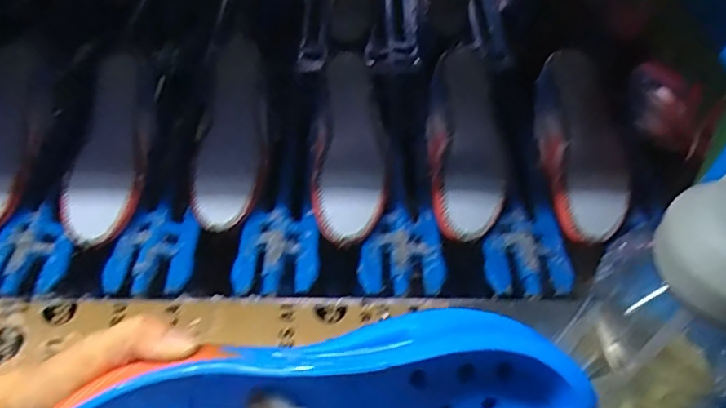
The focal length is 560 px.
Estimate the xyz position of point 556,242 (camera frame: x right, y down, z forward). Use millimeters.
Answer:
(227, 45, 659)

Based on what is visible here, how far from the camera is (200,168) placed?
67.9 cm

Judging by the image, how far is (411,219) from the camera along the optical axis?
67.7 cm

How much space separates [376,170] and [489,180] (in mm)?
134

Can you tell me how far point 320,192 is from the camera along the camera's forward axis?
0.655m

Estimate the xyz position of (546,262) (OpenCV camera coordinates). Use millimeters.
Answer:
(208, 66, 640)

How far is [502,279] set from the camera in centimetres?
62.7

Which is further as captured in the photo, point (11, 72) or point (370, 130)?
point (11, 72)

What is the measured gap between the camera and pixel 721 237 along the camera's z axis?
284 mm

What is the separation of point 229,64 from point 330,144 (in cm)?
19.0

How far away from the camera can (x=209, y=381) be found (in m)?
0.247

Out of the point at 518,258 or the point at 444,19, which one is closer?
the point at 518,258

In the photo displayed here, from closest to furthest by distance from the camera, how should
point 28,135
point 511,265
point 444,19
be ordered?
point 511,265, point 28,135, point 444,19

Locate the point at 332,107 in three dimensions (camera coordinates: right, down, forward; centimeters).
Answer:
(-3.8, -11.9, 69.3)

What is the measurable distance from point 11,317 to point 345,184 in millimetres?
368

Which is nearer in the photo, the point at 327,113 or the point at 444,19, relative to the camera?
the point at 327,113

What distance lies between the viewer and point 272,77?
0.906 metres

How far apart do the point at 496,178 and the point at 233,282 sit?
12.85 inches

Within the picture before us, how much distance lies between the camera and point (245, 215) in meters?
0.676

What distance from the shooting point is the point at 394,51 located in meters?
0.897

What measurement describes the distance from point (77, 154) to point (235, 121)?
19.1cm

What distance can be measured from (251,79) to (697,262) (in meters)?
0.595

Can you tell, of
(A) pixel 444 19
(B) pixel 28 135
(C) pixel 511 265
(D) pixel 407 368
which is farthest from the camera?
(A) pixel 444 19
